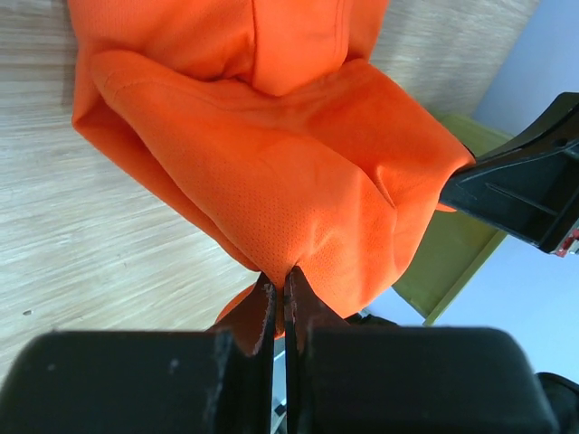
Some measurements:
Give the pixel coordinates of the wooden tabletop. Answer: 82,244
What is the true 3D distance from the orange t-shirt near 271,154 to pixel 366,147? [mm] A rough figure will do. Just the number. Answer: 87
Give me the depth of the olive-green tub near 457,249. [mm] A rough figure will do. Just the number. Answer: 416
